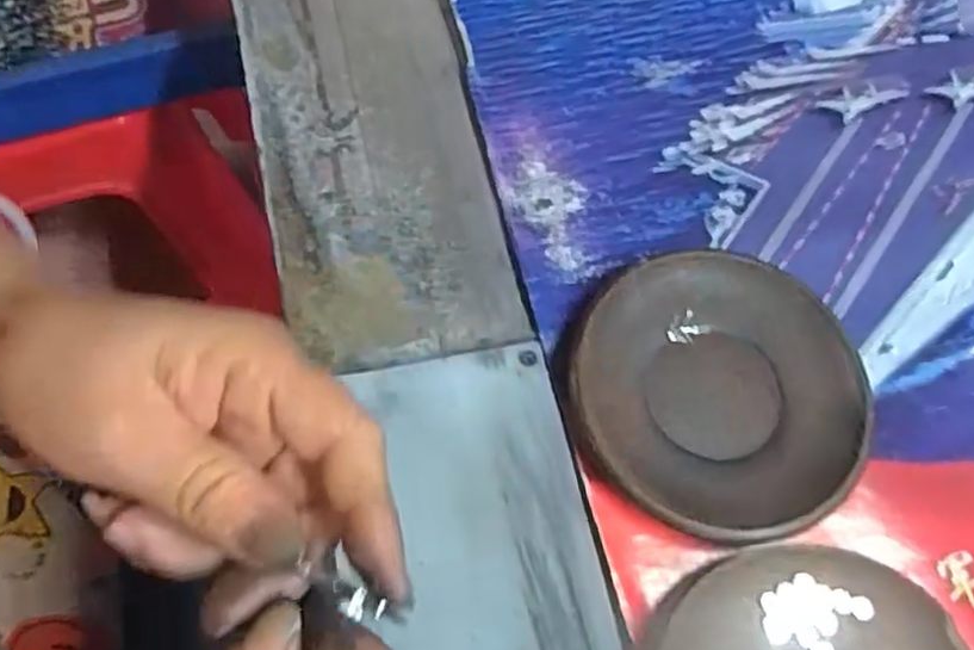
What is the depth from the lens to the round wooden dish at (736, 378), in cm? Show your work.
Edge pixels: (566, 397), (871, 397)
Actual size across the view ≈ 12.1 cm
Apparent size = 871 - 566 = 305 px
Focal length ≈ 780 px
Distance = focal length * actual size / apparent size = 780 * 12.1 / 305 = 30.9 cm
